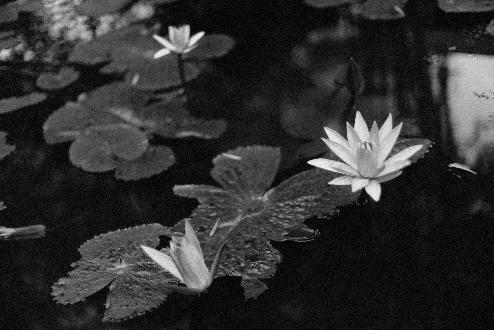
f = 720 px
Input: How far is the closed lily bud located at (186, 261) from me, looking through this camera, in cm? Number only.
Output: 66.9
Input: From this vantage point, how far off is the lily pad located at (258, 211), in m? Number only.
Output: 0.790
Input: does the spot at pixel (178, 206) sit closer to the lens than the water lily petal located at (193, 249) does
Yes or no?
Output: no
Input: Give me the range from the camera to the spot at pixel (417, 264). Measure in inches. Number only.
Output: 28.2
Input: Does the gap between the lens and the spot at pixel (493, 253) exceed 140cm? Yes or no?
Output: no
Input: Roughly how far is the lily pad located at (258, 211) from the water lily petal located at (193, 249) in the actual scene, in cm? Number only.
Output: 12.8
